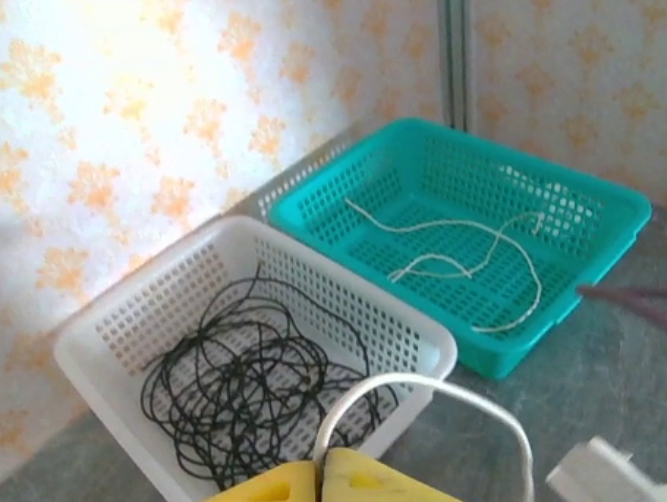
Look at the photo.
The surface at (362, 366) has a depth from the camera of 61 cm.
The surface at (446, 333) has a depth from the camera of 51 cm.
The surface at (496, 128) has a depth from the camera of 94 cm.
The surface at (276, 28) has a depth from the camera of 66 cm.
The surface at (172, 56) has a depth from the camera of 59 cm.
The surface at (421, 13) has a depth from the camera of 83 cm.
